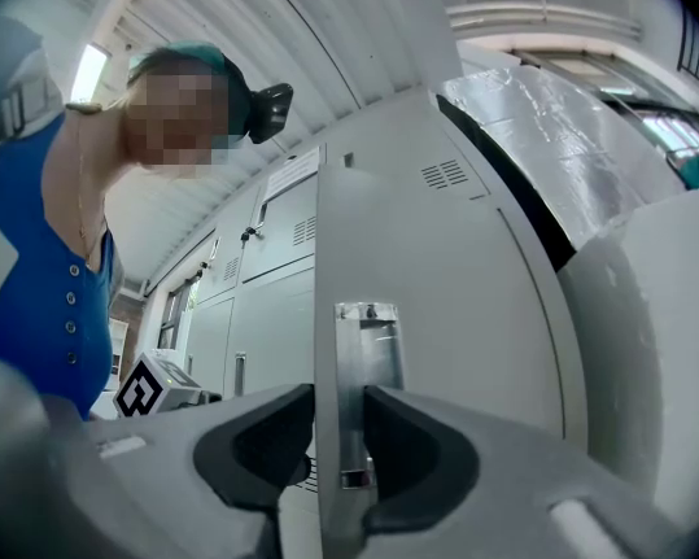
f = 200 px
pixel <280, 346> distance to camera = 13.0 inches
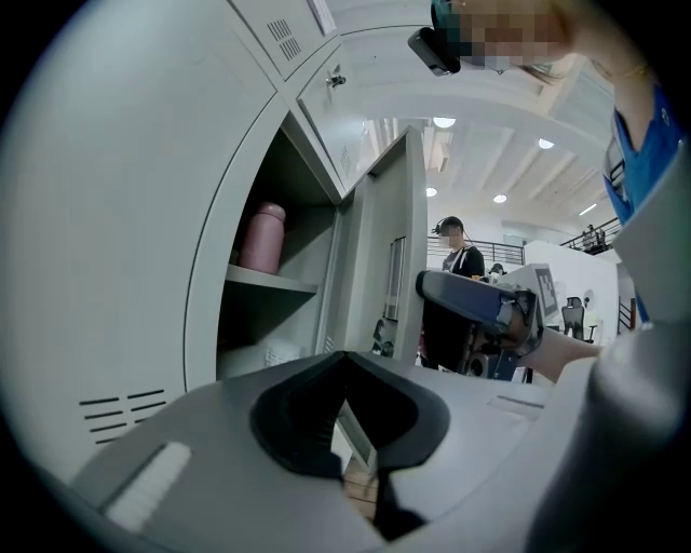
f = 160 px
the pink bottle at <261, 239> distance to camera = 10.5 inches
